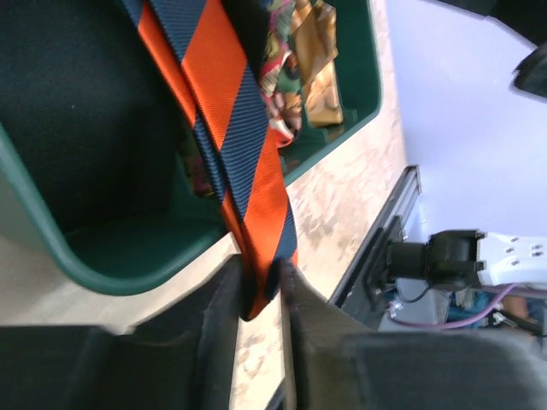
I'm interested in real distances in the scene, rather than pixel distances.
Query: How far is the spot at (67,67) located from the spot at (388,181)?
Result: Roughly 58.0 centimeters in a straight line.
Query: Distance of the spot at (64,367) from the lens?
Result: It's about 3.2 centimeters away.
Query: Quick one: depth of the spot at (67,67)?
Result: Its depth is about 10.6 centimeters.
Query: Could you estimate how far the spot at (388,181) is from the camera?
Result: It's 61.8 centimeters away.
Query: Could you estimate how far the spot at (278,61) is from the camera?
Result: Maybe 15.4 centimeters.
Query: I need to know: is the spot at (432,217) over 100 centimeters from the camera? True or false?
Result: false
